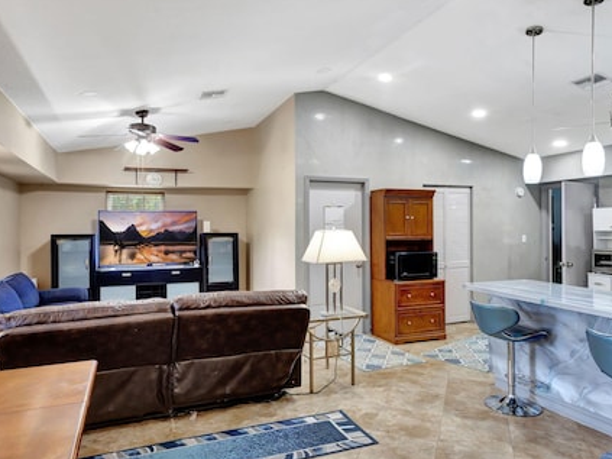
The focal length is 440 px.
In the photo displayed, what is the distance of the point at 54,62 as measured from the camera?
10.1 ft

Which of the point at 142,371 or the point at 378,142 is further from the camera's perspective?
the point at 378,142

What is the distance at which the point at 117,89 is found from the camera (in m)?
3.93

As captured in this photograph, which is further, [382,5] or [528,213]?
[528,213]

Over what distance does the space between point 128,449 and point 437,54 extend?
423 cm

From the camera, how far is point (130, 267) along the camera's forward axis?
22.2 ft

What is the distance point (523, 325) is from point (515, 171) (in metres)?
3.91

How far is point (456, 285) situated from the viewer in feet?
21.3

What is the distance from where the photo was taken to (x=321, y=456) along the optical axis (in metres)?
2.74

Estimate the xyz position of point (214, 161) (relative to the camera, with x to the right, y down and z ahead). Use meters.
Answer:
(-1.53, -1.14, 7.32)

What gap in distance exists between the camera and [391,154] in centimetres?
613

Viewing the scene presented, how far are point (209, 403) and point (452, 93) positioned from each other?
4.15 metres

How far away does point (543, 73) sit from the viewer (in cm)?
426

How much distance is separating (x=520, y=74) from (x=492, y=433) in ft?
10.8

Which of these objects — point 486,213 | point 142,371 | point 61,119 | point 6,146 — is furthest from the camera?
point 486,213

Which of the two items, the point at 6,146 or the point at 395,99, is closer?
the point at 6,146

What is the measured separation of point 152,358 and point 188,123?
4.03m

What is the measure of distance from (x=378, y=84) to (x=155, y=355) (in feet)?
12.8

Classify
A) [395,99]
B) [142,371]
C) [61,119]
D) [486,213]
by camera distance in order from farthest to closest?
[486,213] → [395,99] → [61,119] → [142,371]

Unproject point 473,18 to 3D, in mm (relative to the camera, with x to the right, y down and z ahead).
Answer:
(1356, -1712, 3602)

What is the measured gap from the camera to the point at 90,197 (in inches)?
278

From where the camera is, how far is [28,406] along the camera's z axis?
1.27 meters

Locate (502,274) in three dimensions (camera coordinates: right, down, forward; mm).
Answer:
(3000, 686, 6805)
